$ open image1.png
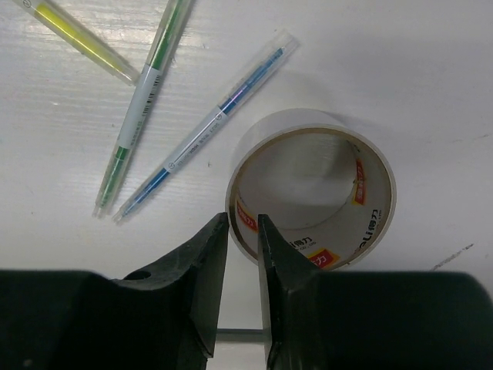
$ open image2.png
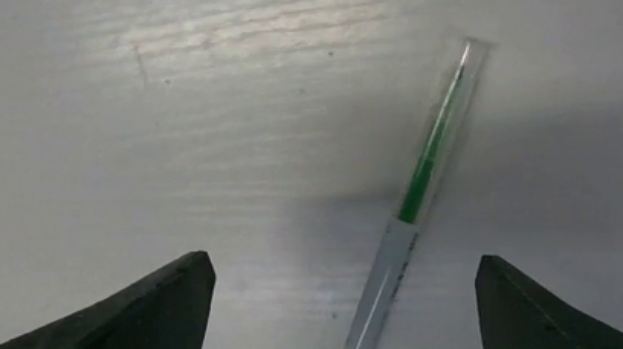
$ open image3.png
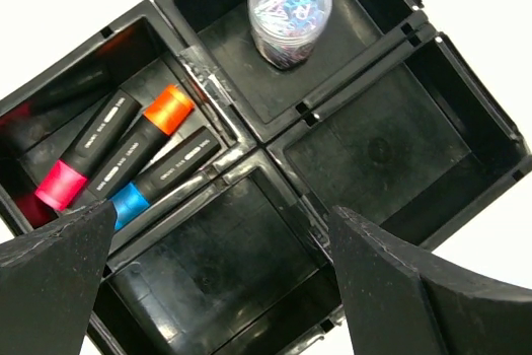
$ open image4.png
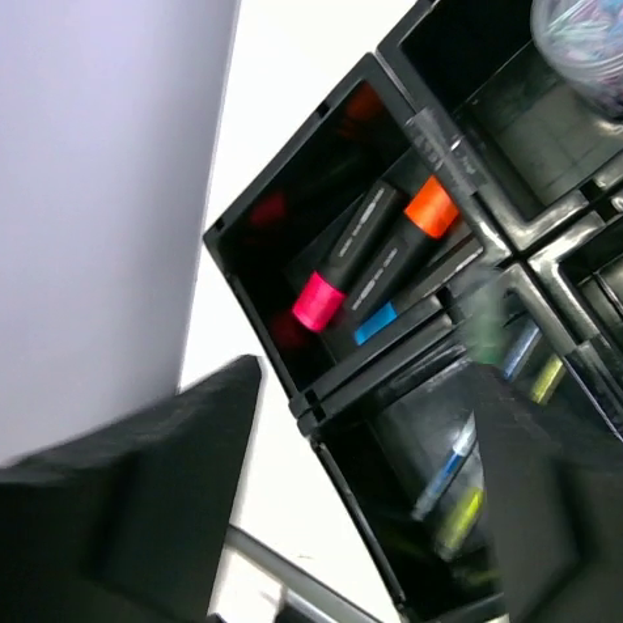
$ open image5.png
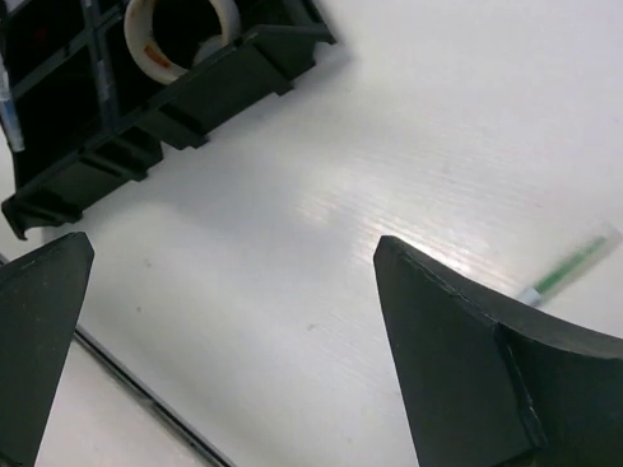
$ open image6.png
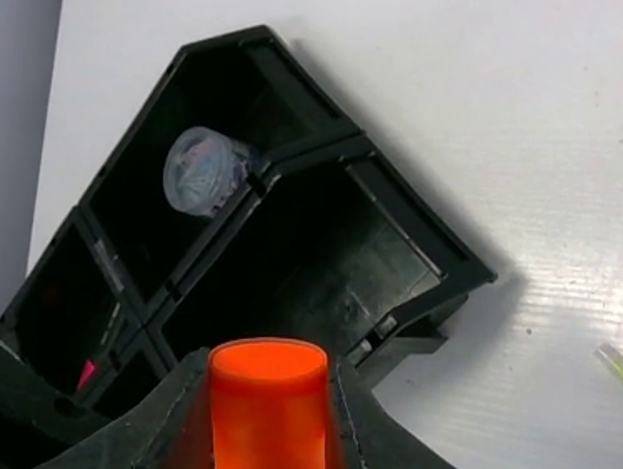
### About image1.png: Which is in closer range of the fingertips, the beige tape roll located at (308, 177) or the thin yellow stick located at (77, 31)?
The beige tape roll

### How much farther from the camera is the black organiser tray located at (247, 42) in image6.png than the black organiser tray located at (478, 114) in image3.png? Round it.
5 inches

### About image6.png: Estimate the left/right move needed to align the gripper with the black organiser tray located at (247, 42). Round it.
Left 1 inch

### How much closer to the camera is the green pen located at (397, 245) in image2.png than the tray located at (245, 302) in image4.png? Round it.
6 inches

